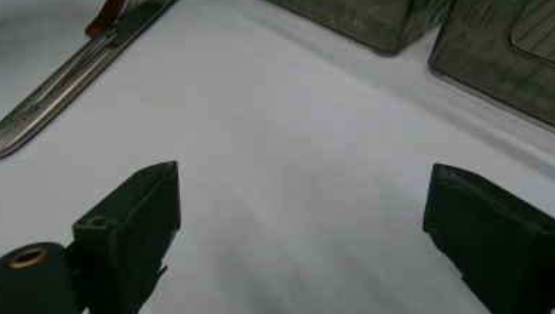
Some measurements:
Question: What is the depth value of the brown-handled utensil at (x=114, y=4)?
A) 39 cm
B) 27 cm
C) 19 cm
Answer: B) 27 cm

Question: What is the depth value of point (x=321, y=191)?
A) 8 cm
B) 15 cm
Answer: B) 15 cm

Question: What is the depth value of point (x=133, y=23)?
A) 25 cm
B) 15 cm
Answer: A) 25 cm

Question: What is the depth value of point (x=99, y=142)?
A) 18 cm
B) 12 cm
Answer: A) 18 cm

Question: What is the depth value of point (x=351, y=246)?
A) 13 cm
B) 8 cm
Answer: A) 13 cm

